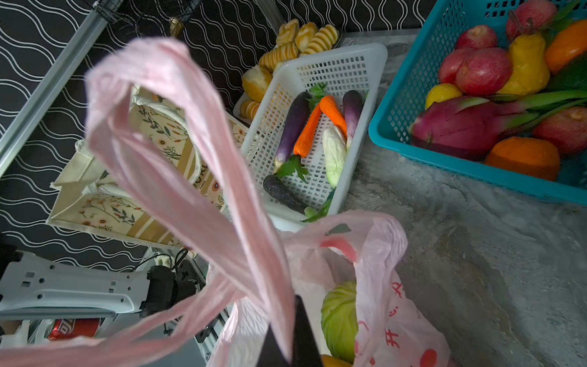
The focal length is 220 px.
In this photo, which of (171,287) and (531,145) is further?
(171,287)

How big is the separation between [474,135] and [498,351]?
243 mm

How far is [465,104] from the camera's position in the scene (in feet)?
0.96

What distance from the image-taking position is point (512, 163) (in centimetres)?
27.1

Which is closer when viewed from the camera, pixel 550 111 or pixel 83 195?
pixel 550 111

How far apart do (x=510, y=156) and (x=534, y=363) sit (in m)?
0.21

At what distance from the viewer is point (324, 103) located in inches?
19.63

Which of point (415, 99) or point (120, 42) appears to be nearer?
point (415, 99)

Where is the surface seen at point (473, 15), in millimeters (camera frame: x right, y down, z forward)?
(327, -286, 409)

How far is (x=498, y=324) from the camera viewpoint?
0.27m

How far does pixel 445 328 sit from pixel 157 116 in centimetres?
57.7

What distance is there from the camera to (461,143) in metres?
0.30

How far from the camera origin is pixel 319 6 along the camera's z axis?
63.1cm

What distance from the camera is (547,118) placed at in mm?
284

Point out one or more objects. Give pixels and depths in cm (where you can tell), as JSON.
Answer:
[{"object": "teal basket", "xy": [412, 102], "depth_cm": 37.8}, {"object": "green cabbage", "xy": [340, 319]}, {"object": "pink dragon fruit", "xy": [464, 123], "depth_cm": 29.5}]

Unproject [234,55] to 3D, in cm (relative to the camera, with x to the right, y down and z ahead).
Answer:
(-19.1, -38.9, 71.2)

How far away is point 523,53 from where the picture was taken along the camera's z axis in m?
0.30

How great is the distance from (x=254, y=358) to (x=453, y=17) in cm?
58.8
